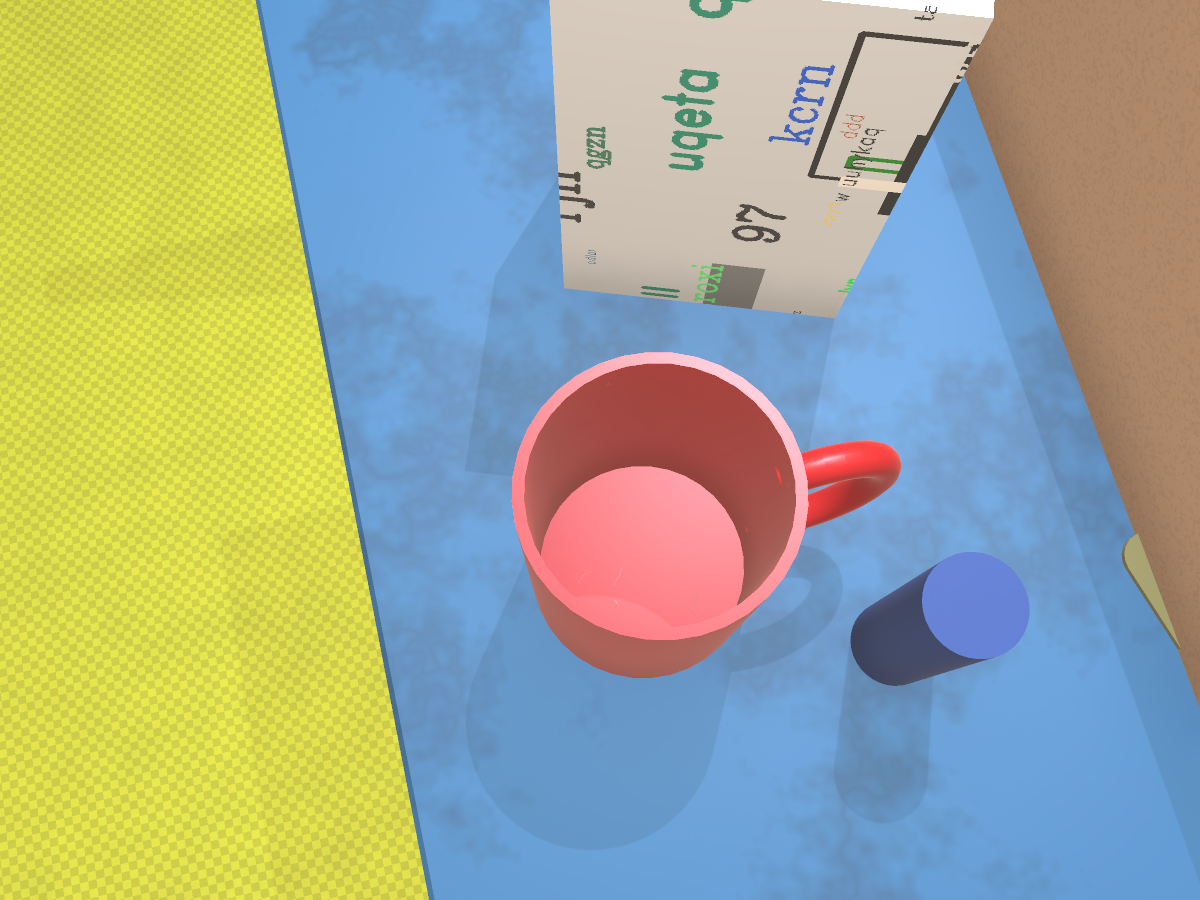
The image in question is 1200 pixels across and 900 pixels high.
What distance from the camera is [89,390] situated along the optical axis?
4.125ft

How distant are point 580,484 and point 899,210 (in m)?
0.156

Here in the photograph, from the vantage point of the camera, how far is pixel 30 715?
116.0cm

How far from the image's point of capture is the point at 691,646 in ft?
0.953

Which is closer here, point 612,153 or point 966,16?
point 966,16

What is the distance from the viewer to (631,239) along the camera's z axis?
0.362m

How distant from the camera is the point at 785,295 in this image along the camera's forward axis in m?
0.388

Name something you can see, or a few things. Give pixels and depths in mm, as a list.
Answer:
- mug (670, 507): 379 mm

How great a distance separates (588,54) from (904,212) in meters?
0.182

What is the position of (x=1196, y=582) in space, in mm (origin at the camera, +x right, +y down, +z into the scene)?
(184, 41, 352)

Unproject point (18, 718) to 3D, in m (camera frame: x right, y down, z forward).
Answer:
(-0.590, 0.272, 1.159)

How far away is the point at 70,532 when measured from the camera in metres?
1.213

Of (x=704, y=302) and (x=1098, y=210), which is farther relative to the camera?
(x=704, y=302)

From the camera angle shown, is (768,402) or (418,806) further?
(418,806)

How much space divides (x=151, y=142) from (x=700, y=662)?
1204mm

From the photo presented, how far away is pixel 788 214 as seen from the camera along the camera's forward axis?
335 mm

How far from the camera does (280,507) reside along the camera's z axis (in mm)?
1222

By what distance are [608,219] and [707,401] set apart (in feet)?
0.252
